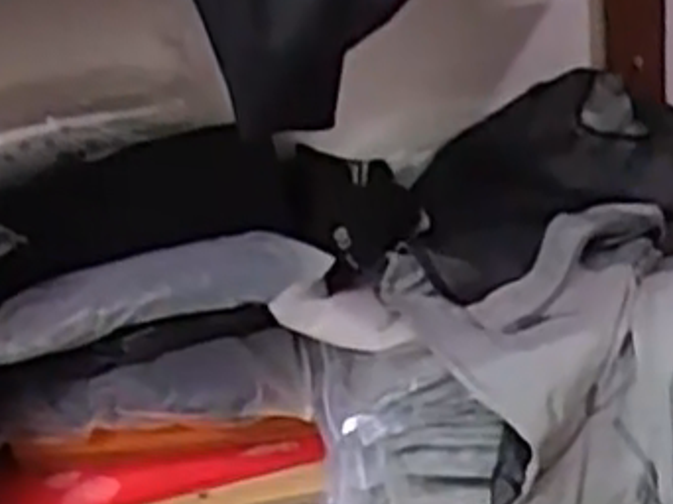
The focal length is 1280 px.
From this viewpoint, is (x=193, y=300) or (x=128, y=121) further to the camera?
(x=128, y=121)

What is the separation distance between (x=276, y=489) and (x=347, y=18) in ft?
1.471

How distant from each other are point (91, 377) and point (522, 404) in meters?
0.401

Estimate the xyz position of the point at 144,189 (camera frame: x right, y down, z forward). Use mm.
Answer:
(-194, -62, 1305)

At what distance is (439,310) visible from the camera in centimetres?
118.0

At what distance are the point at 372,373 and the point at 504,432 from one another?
0.488 feet

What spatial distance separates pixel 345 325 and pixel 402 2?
13.71 inches

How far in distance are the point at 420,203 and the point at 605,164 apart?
223 mm

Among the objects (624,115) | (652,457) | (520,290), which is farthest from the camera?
(624,115)

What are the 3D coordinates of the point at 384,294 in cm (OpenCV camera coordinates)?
(4.8, 4.2, 126.5)

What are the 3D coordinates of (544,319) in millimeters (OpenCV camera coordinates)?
(186, 61, 1146)

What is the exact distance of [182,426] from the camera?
118.5 cm

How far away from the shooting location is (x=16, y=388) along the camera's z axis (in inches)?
46.30

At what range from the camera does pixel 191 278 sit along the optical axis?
1.173 m

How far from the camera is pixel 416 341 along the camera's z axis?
114.8cm

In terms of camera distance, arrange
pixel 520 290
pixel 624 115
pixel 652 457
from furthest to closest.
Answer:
pixel 624 115, pixel 520 290, pixel 652 457

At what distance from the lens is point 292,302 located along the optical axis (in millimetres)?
1183

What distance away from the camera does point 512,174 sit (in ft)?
4.329

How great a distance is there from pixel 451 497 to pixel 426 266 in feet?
0.841

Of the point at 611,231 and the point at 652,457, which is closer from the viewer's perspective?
the point at 652,457

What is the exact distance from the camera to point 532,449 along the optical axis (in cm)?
103.0

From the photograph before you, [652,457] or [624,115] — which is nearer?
[652,457]

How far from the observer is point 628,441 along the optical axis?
107.0 centimetres
